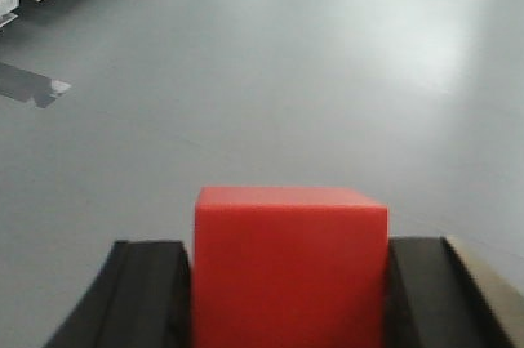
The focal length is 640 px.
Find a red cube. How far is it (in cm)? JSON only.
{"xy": [289, 259], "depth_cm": 10.6}
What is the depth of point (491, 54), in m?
2.299
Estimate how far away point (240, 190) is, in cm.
11.8
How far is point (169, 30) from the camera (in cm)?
223.2
